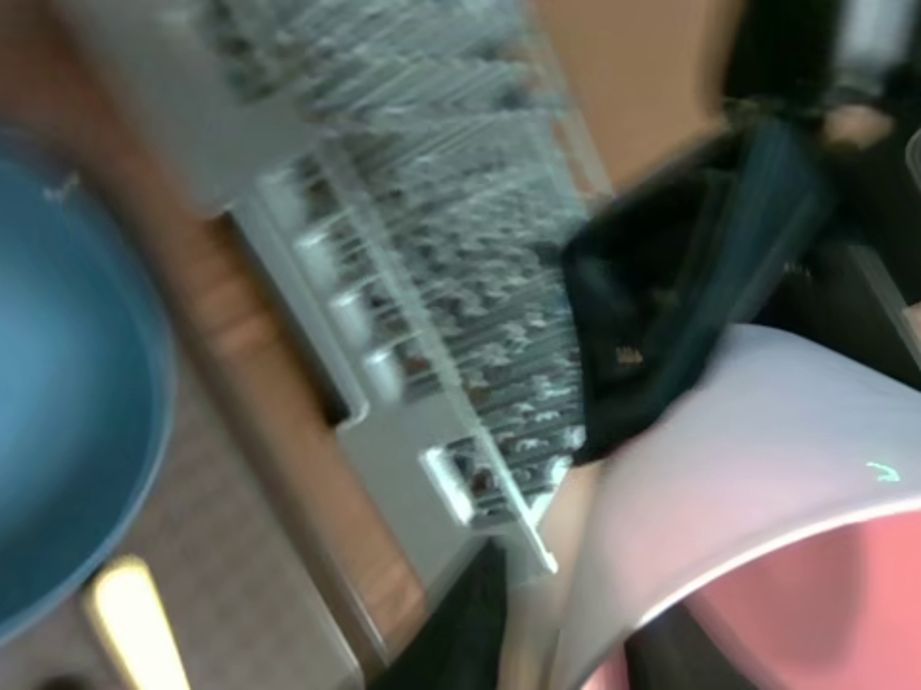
the dark blue plate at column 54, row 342 horizontal offset from tool tip: 21.9 centimeters left
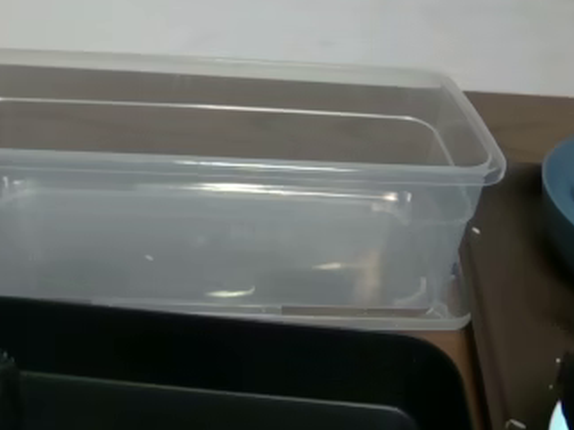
the black tray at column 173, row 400 horizontal offset from tool tip: 5.5 centimeters left
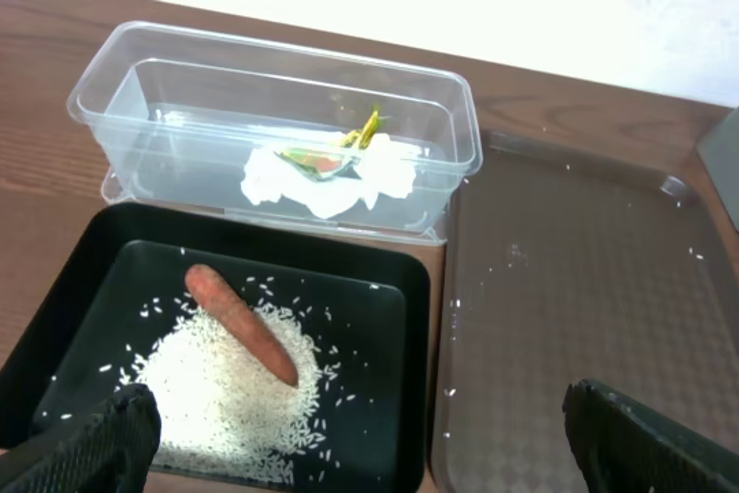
the carrot-like stick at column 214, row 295 horizontal offset from tool tip: 10.9 centimeters left
